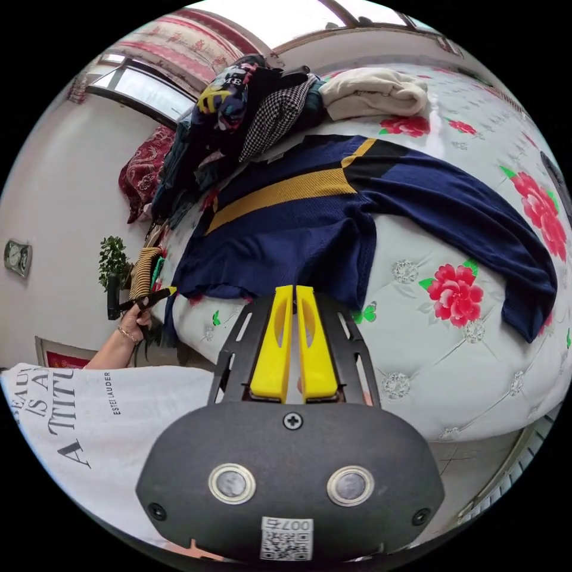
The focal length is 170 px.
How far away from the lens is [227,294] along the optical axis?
14.35 inches

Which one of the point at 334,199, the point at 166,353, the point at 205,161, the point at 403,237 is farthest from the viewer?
the point at 166,353

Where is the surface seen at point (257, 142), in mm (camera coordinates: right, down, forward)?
(-96, -488, 411)

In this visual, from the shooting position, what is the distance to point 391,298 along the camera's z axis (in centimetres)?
19.4

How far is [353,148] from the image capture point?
0.275 metres

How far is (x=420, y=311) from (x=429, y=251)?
85 mm

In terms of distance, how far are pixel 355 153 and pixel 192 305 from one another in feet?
1.905

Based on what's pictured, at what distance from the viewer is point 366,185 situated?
0.234 metres

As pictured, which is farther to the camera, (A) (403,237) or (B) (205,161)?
(B) (205,161)

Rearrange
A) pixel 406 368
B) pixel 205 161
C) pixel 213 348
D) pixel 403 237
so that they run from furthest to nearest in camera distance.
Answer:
pixel 205 161 → pixel 213 348 → pixel 403 237 → pixel 406 368

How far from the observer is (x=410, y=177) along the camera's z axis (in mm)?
195

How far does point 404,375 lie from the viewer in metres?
0.158

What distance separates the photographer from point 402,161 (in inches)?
8.16

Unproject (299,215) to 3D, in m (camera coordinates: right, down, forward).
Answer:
(0.024, -0.151, 0.309)

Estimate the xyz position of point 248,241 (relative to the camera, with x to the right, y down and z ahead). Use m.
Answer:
(-0.090, -0.117, 0.373)

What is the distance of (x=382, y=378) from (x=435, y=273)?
151mm

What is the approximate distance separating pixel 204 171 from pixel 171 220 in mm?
530

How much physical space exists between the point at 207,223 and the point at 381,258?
1.928 ft

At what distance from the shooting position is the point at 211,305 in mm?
399

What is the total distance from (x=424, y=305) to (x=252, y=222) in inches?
15.24

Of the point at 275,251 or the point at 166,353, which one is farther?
the point at 166,353

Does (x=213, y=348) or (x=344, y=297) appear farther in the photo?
(x=213, y=348)

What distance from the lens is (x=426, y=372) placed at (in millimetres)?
144
